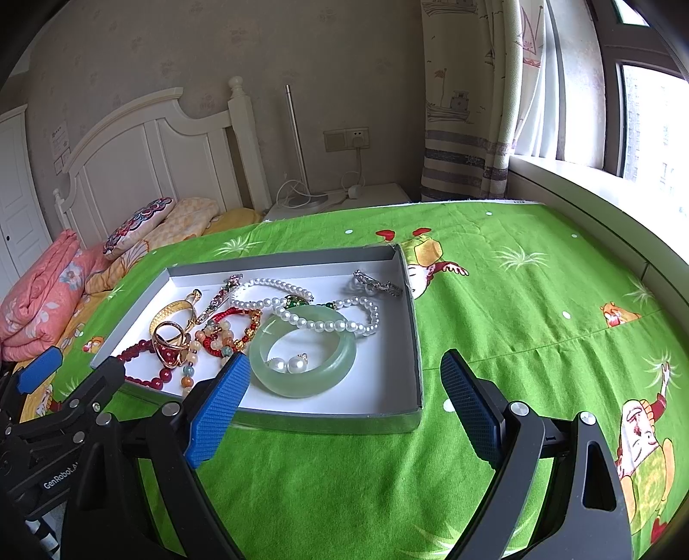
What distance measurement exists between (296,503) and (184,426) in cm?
9.2

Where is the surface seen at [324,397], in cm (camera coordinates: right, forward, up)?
(-1.5, 16.2, -7.3)

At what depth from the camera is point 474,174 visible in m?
0.648

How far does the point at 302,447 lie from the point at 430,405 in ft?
0.272

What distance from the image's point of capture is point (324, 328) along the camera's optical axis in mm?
182

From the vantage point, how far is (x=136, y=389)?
14.8cm

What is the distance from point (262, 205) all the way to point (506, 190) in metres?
0.890

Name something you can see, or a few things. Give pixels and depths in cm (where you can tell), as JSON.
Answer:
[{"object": "green jade bangle", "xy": [304, 349]}, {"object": "gold bangle", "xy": [171, 310]}, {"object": "window sill", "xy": [603, 207]}, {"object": "red cord bracelet", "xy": [228, 332]}, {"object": "green cartoon cloth", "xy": [538, 302], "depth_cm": 20.0}, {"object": "dark red bead bracelet", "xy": [142, 349]}]

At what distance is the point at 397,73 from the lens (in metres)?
0.752

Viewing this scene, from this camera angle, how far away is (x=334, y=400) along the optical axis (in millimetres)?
160

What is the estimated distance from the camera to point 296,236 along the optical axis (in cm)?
36.8

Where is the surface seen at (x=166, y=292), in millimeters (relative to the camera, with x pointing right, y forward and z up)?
(-231, 285, -10)

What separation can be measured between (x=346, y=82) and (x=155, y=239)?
88.4 cm

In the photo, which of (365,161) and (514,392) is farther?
(365,161)

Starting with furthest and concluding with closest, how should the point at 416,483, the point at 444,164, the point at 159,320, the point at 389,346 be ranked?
the point at 444,164 > the point at 159,320 > the point at 389,346 > the point at 416,483

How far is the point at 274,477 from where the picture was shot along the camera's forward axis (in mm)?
121

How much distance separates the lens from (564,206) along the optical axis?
341mm
